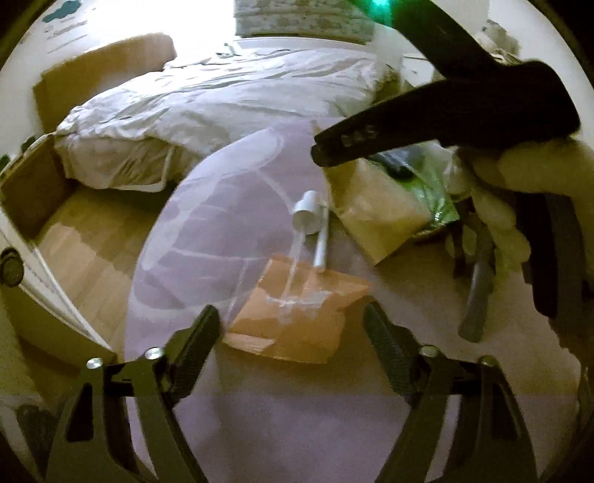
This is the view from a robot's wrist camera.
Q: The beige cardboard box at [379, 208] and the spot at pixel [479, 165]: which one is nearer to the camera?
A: The spot at pixel [479, 165] is closer.
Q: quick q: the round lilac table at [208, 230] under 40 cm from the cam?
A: Yes.
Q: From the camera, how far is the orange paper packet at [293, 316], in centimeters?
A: It's about 12.3 cm away.
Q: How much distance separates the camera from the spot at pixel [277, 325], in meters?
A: I'd say 0.120 m.
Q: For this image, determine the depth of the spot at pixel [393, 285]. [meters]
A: Approximately 0.152 m.
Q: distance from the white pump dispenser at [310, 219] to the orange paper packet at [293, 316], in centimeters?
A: Around 7.2 cm.
